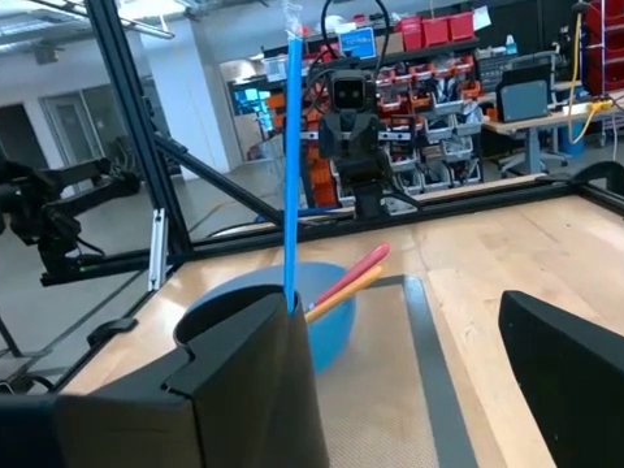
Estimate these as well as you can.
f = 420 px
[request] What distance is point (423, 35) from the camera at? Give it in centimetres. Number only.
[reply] 213.1
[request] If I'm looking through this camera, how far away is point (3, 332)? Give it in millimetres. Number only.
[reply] 2725
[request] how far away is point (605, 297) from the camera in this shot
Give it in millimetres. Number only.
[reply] 399
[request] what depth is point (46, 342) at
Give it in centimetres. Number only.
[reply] 271.2
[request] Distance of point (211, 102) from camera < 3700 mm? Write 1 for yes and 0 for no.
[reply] 0
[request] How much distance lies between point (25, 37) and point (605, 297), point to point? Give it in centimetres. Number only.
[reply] 584.8
